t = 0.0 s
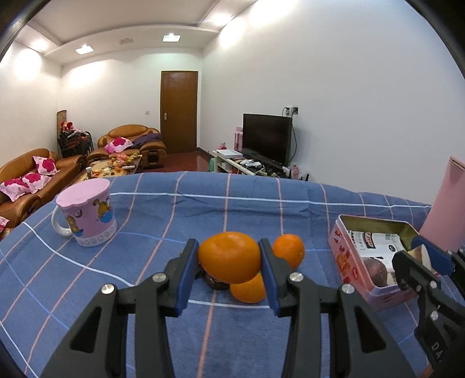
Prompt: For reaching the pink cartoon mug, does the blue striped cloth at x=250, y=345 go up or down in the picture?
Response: up

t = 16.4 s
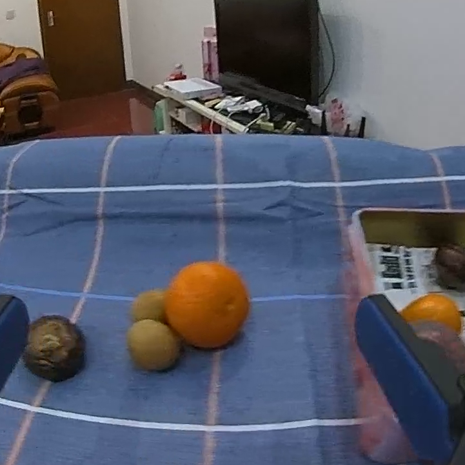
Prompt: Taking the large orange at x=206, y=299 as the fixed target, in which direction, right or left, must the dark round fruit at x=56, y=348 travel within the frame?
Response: right

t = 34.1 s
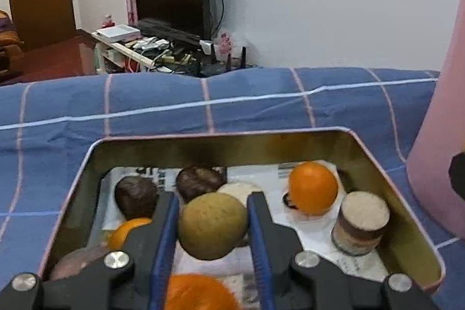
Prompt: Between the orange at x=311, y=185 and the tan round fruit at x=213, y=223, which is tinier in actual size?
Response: the tan round fruit

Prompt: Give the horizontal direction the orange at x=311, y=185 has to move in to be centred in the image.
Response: left

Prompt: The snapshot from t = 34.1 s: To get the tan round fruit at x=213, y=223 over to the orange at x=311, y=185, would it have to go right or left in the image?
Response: right

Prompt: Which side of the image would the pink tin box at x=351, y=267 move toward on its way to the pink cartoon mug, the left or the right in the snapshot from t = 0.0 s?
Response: left

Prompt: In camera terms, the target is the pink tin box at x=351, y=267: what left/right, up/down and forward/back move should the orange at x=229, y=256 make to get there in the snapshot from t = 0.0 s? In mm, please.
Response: right 150 millimetres, down 50 millimetres, forward 69 millimetres

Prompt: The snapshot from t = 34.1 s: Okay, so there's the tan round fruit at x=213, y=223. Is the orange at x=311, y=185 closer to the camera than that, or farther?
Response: farther

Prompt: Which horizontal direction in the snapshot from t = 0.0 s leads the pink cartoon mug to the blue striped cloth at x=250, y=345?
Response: right

